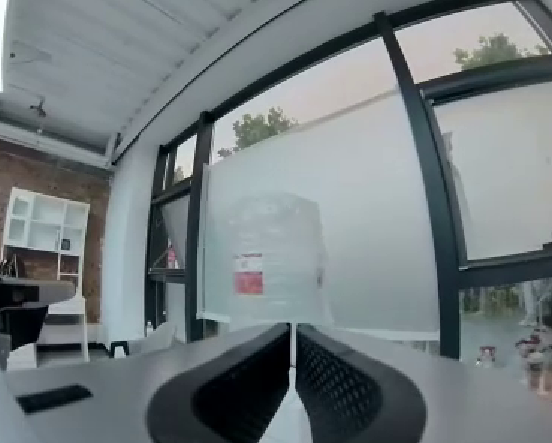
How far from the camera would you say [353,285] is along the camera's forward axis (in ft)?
3.290

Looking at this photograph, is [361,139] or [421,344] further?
[361,139]

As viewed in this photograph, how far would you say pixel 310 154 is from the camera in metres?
1.268

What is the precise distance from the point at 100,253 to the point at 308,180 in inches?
122.85

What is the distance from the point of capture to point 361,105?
1096mm

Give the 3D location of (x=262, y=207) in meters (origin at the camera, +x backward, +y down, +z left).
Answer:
(-0.553, -0.035, 0.033)

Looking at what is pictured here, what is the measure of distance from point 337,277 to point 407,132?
78.8 cm

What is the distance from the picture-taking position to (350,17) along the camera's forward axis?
106.6 centimetres

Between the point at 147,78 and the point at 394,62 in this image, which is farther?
the point at 147,78

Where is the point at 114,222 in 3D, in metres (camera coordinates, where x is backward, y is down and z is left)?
(-2.514, 0.021, 2.005)

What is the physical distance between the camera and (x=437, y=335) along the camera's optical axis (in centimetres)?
73.8

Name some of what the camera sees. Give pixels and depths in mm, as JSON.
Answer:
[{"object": "bottle", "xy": [261, 262], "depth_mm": 536}]

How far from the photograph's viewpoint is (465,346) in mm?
668

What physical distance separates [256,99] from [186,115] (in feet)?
2.738

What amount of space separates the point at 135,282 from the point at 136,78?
2.059 meters

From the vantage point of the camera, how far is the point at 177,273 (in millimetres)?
1880

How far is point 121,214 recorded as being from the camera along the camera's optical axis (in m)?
2.337

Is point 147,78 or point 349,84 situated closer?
point 349,84
